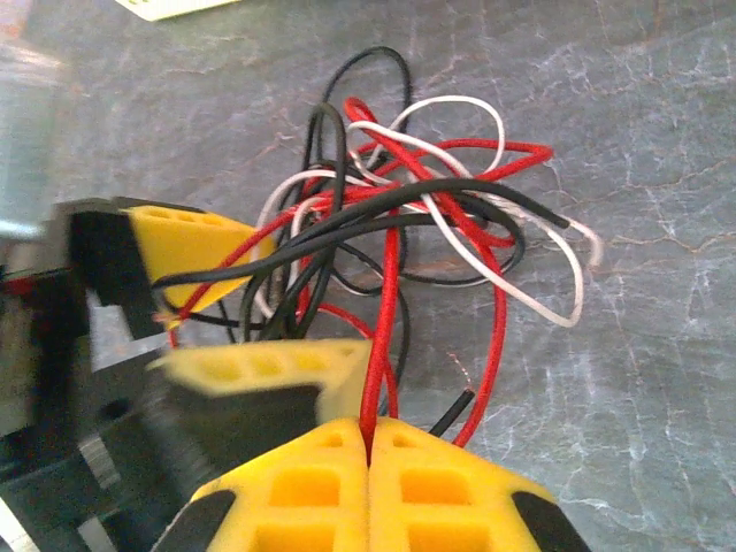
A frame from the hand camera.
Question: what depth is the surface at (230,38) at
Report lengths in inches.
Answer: It's roughly 11.7 in from the lens.

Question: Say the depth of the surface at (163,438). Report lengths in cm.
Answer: Its depth is about 8.8 cm.

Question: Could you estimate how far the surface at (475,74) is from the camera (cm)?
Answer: I'd estimate 19.9 cm.

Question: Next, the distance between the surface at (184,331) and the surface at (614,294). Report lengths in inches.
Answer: Close to 9.0 in.

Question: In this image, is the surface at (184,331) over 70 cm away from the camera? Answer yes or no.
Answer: No

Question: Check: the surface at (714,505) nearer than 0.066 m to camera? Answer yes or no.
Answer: No

